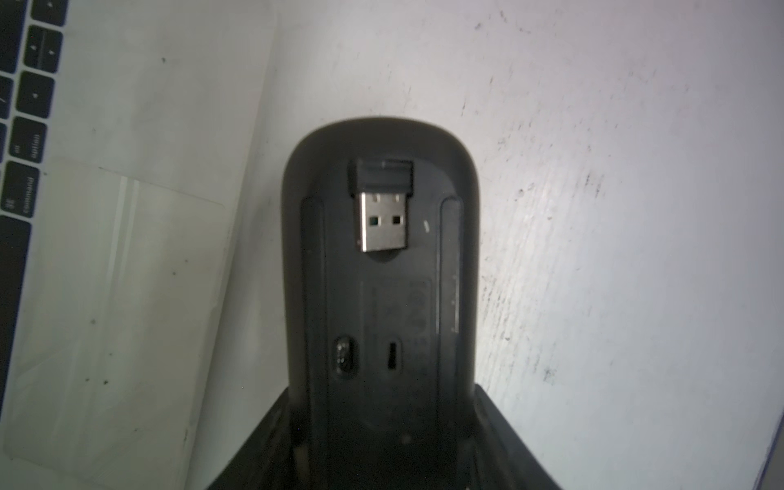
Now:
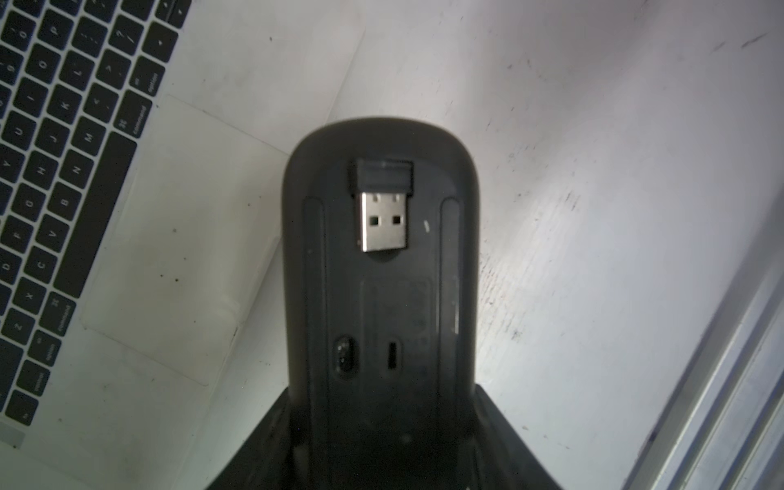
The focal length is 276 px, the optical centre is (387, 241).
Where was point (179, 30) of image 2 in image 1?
[54, 74]
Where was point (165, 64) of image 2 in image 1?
[46, 120]
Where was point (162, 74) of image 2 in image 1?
[44, 133]
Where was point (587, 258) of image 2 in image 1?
[629, 256]
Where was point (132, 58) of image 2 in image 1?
[7, 121]
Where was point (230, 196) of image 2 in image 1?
[151, 266]
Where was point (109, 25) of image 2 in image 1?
out of view
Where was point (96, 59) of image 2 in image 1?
out of view
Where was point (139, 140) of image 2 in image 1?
[32, 219]
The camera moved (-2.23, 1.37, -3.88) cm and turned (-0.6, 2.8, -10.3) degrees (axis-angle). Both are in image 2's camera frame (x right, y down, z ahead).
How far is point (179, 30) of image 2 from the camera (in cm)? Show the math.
Match in image 1: (54, 74)
Lens distortion: small, but non-square pixels can throw off triangulation
Depth by eye ≈ 15.1 cm
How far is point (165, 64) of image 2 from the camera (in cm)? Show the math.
Match in image 1: (46, 120)
Lens distortion: small, but non-square pixels can throw off triangulation
Depth by eye ≈ 15.2 cm
